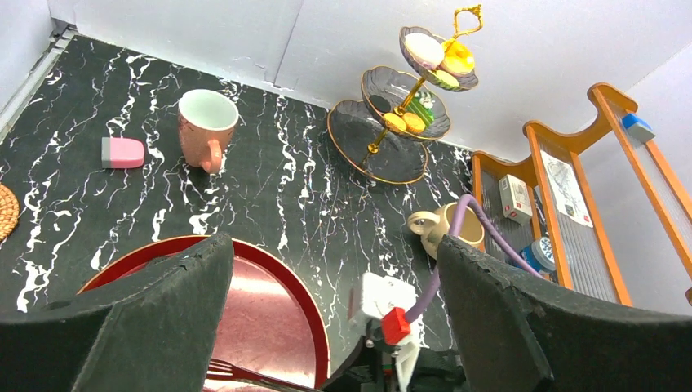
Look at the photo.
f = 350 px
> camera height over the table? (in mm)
465
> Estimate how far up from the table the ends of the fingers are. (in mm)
347
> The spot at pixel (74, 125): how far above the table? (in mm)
0
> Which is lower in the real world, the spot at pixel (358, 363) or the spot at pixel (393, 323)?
spot at pixel (358, 363)
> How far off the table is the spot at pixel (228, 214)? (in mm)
0
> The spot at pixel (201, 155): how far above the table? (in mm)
47
